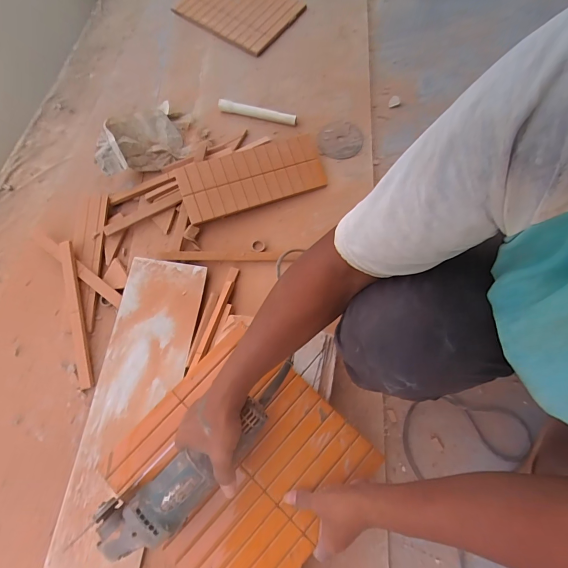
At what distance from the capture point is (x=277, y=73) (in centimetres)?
80.2

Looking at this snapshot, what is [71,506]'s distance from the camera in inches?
22.11

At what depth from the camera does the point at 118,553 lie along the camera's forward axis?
39.0 centimetres

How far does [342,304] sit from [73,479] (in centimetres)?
55.7

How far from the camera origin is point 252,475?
1.563ft

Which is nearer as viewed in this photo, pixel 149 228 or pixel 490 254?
pixel 490 254

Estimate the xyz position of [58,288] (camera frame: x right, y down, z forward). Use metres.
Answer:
(-0.455, 0.009, 0.682)

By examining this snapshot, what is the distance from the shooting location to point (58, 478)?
0.595m

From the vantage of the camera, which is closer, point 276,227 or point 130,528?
point 130,528

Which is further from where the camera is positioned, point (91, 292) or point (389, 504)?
point (91, 292)

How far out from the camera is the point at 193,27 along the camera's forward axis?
2.898 ft

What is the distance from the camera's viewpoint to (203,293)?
2.171 ft

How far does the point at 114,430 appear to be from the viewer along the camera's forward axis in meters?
0.587

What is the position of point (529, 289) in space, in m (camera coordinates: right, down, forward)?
(0.186, 0.004, 0.252)

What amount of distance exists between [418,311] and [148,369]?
1.670ft

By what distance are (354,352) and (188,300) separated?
0.415m

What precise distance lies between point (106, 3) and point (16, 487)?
1.225m

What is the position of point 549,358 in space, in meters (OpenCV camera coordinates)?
(0.216, 0.061, 0.269)

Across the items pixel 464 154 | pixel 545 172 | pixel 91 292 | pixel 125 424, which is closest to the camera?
pixel 545 172

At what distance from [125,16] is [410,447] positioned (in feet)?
3.993

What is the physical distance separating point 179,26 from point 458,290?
99.8 cm

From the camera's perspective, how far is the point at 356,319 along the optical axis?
33.4cm

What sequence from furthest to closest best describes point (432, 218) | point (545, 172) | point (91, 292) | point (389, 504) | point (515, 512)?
point (91, 292) → point (389, 504) → point (515, 512) → point (432, 218) → point (545, 172)
